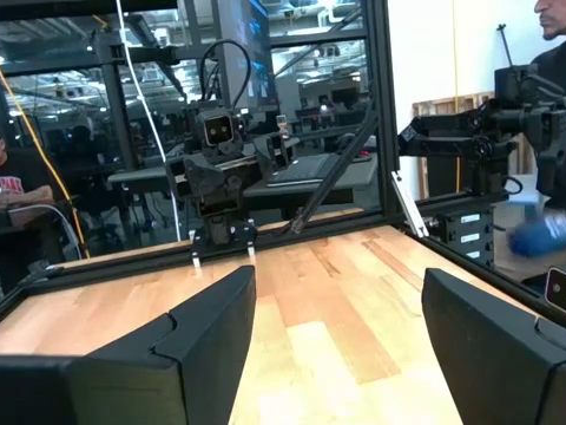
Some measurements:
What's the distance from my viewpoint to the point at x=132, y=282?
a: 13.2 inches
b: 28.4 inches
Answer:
b
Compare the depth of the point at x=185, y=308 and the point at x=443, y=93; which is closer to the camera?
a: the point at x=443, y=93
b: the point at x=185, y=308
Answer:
b
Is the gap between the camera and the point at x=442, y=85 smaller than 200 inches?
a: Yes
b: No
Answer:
a
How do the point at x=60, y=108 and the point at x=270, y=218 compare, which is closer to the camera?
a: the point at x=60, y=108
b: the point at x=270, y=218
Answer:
b
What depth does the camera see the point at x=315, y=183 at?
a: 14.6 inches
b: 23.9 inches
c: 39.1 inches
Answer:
c
